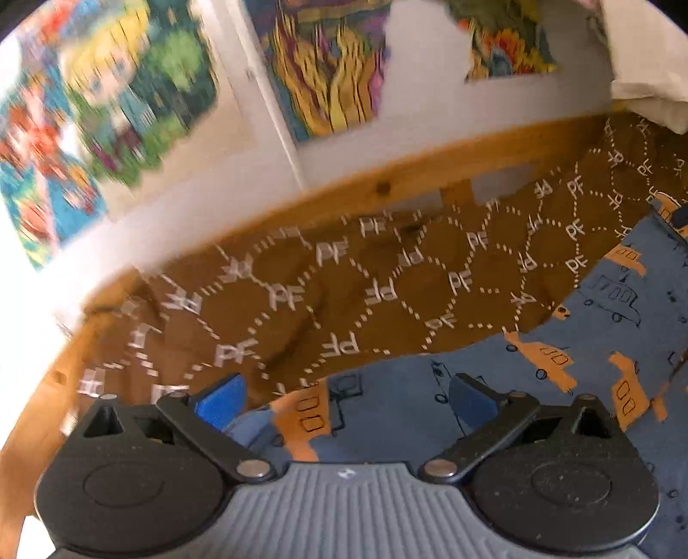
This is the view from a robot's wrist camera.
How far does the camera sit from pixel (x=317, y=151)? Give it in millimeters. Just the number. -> 427
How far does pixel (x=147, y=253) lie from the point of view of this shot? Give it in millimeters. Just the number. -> 452
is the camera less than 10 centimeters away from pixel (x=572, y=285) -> no
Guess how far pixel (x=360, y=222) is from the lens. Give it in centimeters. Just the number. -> 37.6
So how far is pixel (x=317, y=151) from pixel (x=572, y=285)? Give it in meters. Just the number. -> 0.381
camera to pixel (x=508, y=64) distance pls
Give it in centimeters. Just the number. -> 38.4
